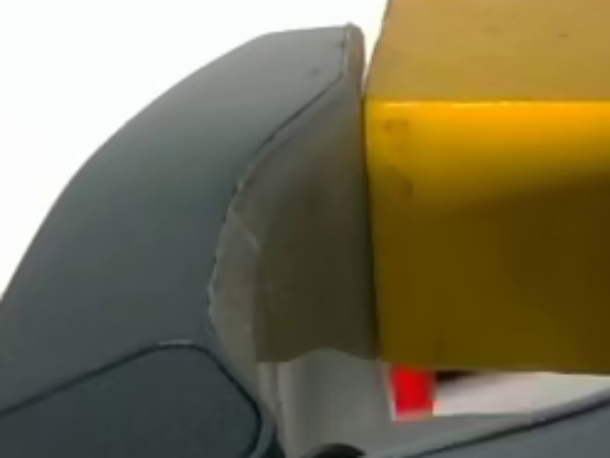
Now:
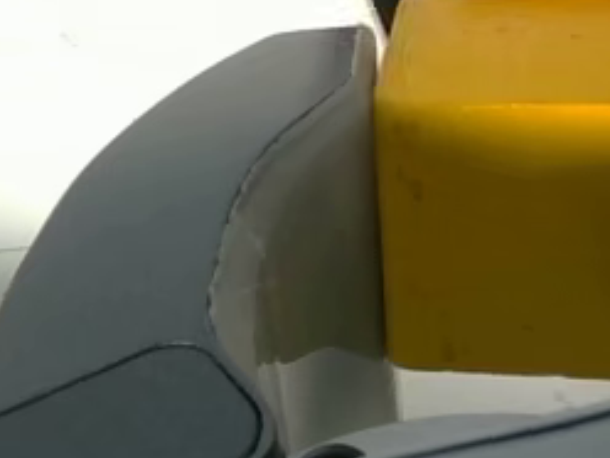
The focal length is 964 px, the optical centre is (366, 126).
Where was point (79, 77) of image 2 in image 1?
hidden
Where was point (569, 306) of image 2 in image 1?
moved
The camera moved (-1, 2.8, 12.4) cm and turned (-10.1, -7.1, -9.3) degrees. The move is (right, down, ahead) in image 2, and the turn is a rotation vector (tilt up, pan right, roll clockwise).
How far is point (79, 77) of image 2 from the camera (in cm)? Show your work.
In image 1: hidden, so can't triangulate
Depth by eye ≈ 24.1 cm
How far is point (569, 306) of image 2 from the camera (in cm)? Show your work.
In image 1: it moved, so can't triangulate
Depth by eye ≈ 11.5 cm
